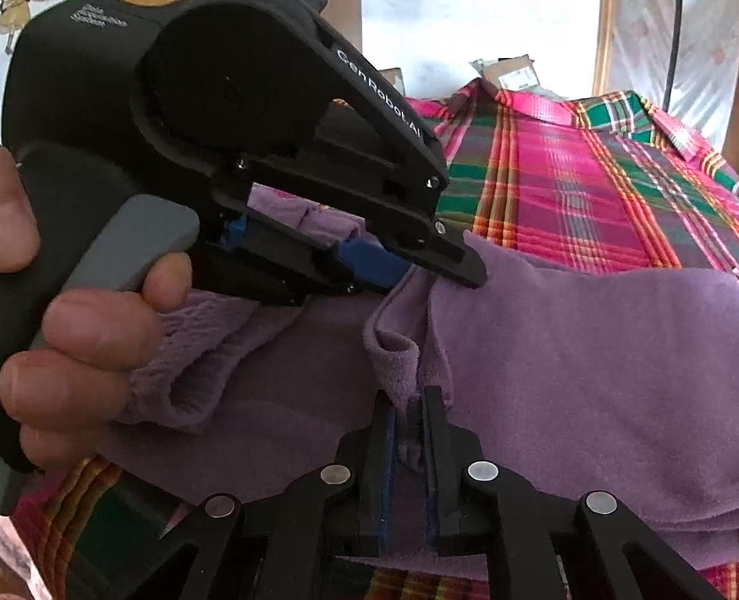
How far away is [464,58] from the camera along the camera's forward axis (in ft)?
4.075

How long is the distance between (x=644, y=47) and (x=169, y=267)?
195.3 centimetres

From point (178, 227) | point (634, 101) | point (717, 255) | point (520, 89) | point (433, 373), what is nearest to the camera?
point (178, 227)

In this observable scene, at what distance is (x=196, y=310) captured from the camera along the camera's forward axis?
5.88 inches

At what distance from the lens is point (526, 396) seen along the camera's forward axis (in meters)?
0.120

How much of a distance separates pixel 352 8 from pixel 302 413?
1562 millimetres

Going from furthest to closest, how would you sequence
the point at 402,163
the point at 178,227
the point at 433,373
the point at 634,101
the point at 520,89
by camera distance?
the point at 520,89
the point at 634,101
the point at 433,373
the point at 402,163
the point at 178,227

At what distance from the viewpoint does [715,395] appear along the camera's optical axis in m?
0.094

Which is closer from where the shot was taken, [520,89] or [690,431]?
[690,431]

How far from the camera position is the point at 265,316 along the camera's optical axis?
15.7 cm

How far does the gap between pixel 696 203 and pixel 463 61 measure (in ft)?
4.196

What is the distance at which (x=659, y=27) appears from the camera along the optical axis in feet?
3.172

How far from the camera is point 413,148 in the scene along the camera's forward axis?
0.098 meters

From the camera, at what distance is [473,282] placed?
0.492 feet

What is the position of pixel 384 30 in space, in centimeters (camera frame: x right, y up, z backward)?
(2.9, 110.2, -126.3)

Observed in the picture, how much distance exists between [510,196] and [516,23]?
52.16 inches

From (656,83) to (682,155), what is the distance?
136.7 centimetres

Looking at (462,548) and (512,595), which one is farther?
(462,548)

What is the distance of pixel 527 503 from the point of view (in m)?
0.061

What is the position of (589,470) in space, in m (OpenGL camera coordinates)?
(0.070, -0.056, -0.099)

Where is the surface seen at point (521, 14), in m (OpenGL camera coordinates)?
(0.539, 1.089, -1.042)

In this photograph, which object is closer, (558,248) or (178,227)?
(178,227)

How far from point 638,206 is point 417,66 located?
136.9 centimetres
